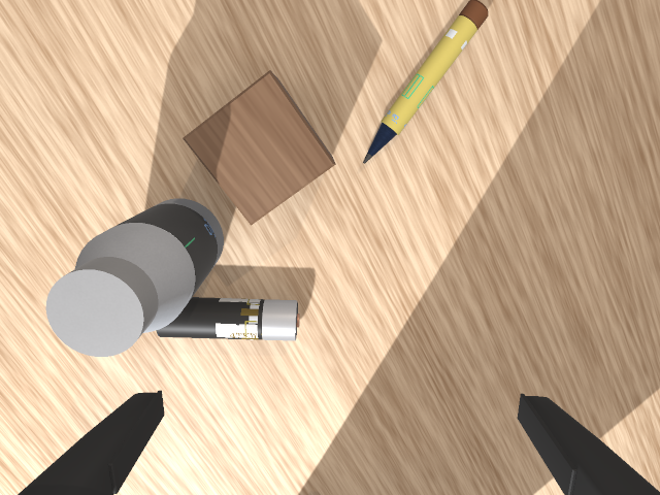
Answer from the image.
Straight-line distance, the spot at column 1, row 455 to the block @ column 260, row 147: 250mm.
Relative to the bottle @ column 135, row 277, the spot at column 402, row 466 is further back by 129mm.
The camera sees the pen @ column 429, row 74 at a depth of 195mm.
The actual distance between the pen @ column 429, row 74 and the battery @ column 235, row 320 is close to 148mm.
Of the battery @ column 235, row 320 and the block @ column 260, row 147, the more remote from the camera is the battery.
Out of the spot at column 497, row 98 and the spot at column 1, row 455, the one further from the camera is the spot at column 1, row 455.
